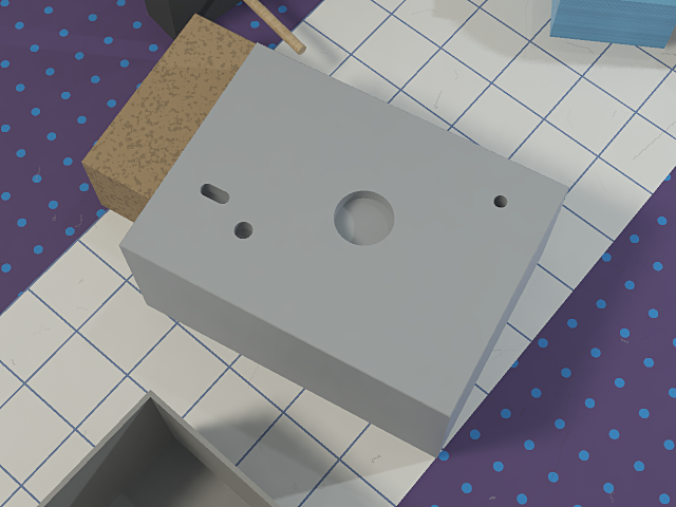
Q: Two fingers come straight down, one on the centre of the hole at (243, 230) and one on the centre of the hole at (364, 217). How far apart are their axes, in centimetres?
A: 5.5
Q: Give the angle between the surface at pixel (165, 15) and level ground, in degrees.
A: 90
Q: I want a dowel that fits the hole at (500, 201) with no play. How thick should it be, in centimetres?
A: 0.6
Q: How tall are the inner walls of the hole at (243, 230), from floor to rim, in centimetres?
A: 0.9
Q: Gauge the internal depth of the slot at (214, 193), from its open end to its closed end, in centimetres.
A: 0.9
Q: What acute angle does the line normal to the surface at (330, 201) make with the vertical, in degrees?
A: 0
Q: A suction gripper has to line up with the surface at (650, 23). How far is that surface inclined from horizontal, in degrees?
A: 90
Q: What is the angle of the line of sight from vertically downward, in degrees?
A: 23
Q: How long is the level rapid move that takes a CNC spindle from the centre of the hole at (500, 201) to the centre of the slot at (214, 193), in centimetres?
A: 13.1
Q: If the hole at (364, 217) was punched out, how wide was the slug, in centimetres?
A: 2.8
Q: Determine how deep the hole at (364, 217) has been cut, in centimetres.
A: 0.8
